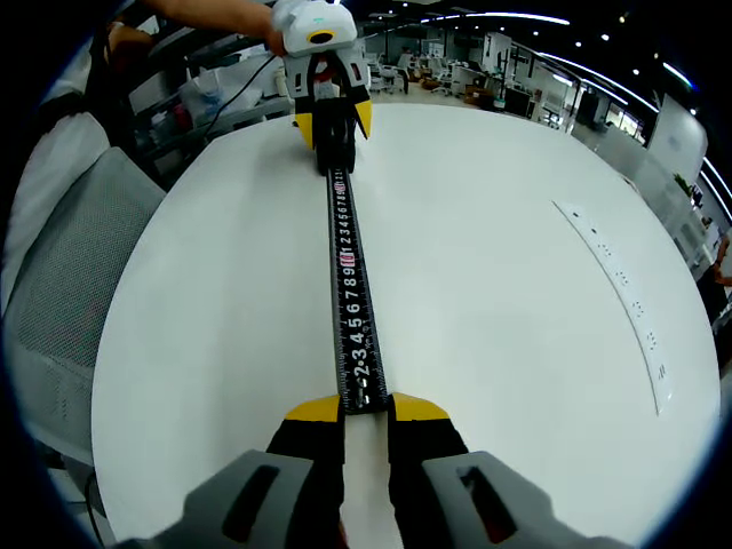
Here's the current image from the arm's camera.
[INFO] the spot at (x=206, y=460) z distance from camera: 9.7 cm
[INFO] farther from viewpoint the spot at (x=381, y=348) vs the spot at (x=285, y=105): the spot at (x=285, y=105)
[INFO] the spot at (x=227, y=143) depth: 39.1 cm
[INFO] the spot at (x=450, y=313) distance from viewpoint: 15.8 cm
